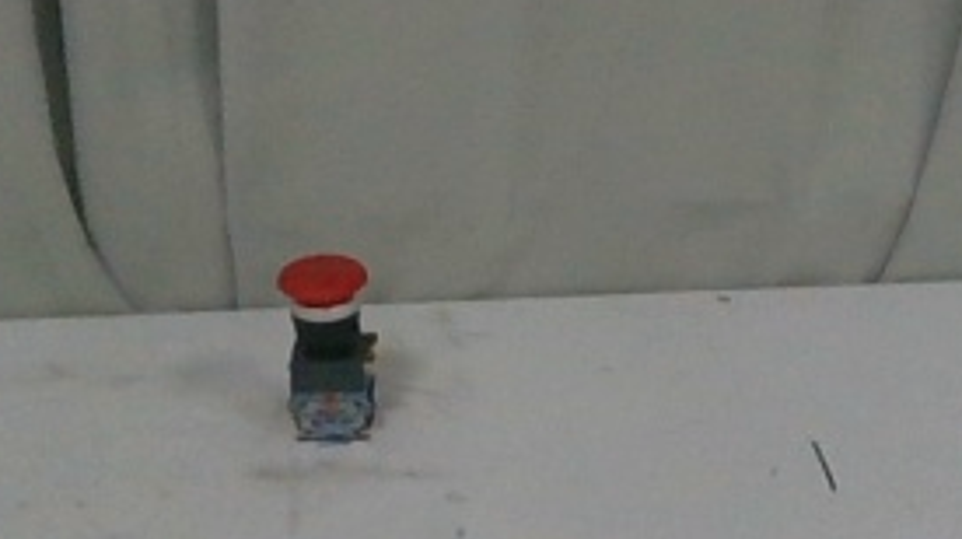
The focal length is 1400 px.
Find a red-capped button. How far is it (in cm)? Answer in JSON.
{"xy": [323, 278], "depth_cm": 57.9}
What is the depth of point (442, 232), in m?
0.686
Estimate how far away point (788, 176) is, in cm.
67.3
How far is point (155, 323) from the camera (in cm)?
70.4
